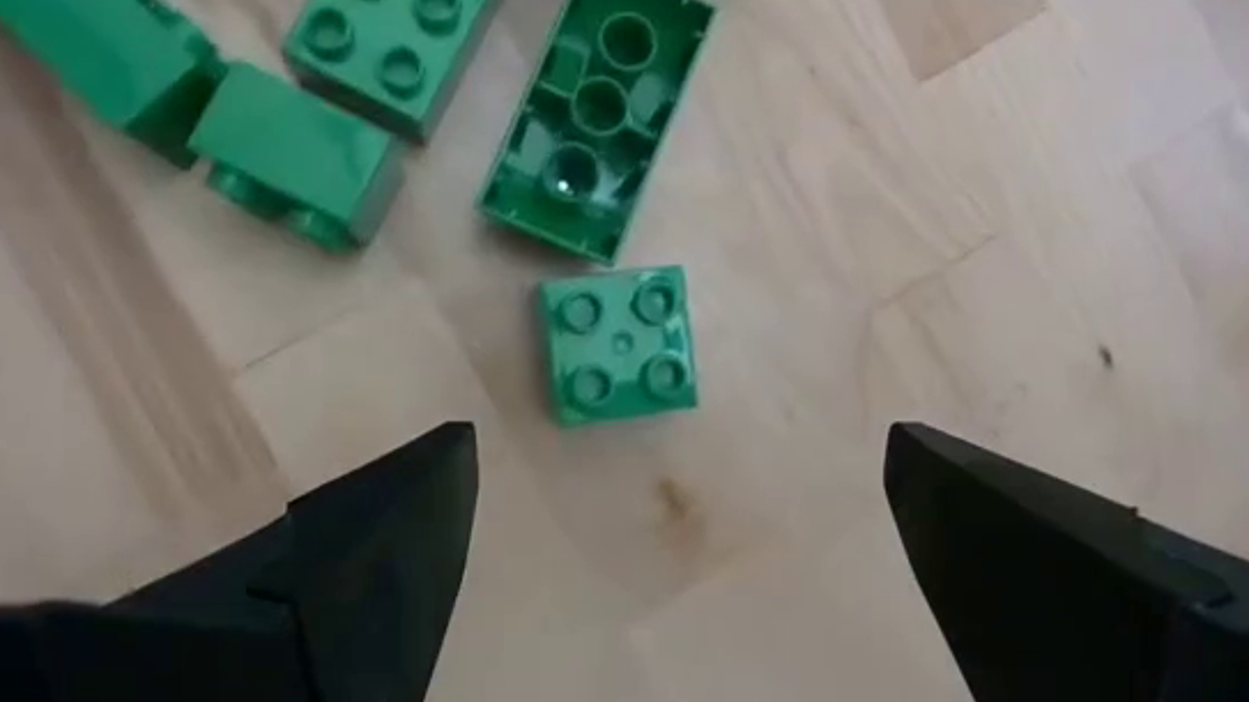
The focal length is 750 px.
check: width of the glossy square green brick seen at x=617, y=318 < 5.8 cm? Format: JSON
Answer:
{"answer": true}
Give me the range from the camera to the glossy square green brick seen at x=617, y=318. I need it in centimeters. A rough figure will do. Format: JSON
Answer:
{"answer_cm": 16}
